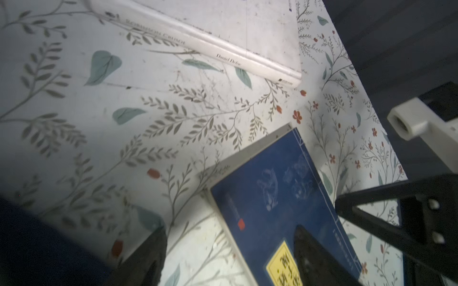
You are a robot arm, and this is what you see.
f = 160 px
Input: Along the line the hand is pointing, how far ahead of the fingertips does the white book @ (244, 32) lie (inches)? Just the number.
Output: 5.7
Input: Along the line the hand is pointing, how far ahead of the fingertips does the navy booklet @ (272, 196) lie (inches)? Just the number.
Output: 2.1
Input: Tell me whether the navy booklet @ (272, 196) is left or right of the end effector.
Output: right
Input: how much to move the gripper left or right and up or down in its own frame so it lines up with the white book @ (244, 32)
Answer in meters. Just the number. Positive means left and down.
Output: [-0.019, -0.110]
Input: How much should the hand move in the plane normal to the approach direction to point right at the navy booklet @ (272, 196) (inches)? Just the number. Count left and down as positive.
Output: [-1.7, 0.9]
